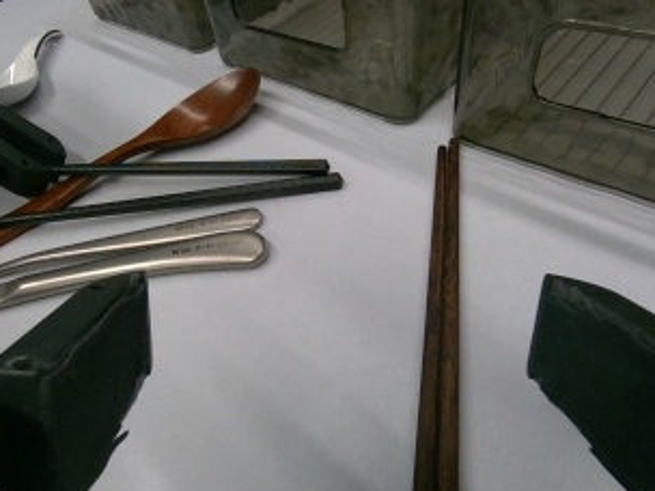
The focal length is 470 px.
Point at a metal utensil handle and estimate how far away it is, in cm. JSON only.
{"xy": [233, 250], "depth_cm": 19.4}
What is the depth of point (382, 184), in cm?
21.0
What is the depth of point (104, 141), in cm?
27.5
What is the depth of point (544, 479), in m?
0.124
